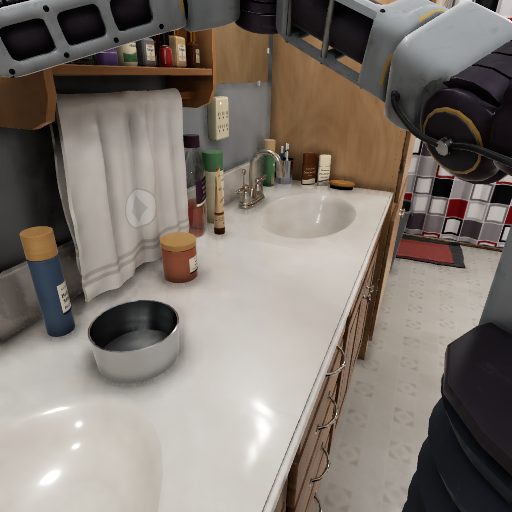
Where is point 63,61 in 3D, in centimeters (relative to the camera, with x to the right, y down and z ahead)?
(-21.8, -22.1, 42.6)

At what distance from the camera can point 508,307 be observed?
0.989ft

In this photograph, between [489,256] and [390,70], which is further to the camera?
[489,256]

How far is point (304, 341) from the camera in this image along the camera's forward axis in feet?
2.186

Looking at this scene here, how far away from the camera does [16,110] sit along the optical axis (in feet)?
1.810

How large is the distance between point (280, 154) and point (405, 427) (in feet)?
4.148

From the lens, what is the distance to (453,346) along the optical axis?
0.289 metres

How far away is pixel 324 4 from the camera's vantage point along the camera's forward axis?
0.430 meters

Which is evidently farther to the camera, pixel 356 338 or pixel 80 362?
pixel 356 338

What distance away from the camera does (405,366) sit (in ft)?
6.148

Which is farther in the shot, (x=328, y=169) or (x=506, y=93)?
(x=328, y=169)

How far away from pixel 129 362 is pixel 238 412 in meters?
0.175

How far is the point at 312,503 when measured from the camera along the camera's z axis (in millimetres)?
1066

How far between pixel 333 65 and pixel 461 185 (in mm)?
3037

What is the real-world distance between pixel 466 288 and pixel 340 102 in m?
1.767

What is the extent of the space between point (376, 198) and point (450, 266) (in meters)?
1.769

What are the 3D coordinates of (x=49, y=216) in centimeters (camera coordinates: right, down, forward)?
(-39.3, -7.5, 71.5)

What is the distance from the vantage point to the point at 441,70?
0.328 m

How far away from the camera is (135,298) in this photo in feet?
2.569

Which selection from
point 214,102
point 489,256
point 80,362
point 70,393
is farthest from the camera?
point 489,256

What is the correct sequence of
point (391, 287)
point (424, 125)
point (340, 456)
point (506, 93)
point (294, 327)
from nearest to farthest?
point (506, 93) → point (424, 125) → point (294, 327) → point (340, 456) → point (391, 287)

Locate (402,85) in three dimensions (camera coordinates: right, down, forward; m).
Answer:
(0.144, -0.168, 0.370)

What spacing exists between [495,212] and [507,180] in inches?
10.28
